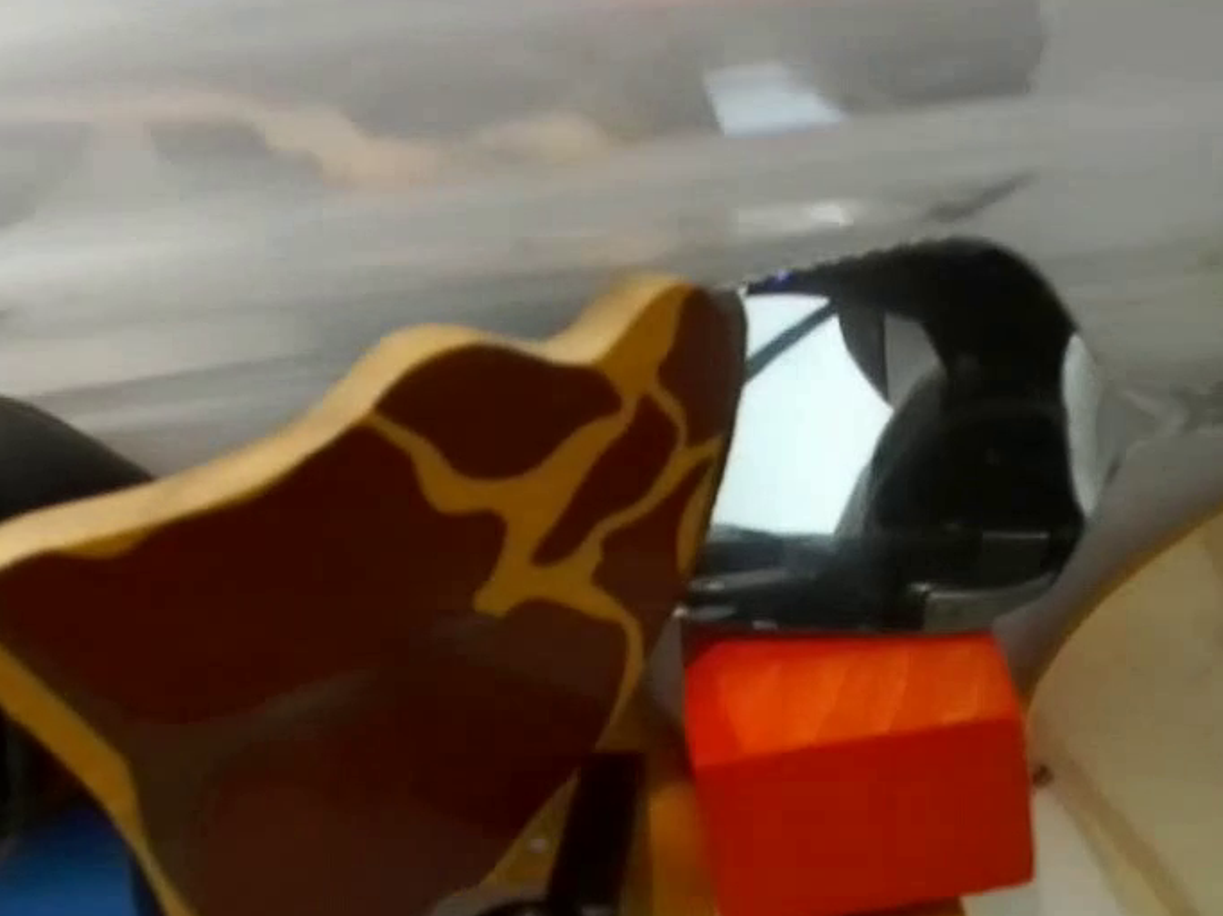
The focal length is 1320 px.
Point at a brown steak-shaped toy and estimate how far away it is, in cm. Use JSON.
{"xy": [377, 678], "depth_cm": 14.1}
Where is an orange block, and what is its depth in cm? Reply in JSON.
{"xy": [859, 805], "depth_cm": 16.6}
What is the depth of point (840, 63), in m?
0.158
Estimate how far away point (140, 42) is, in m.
0.155
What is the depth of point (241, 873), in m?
0.140
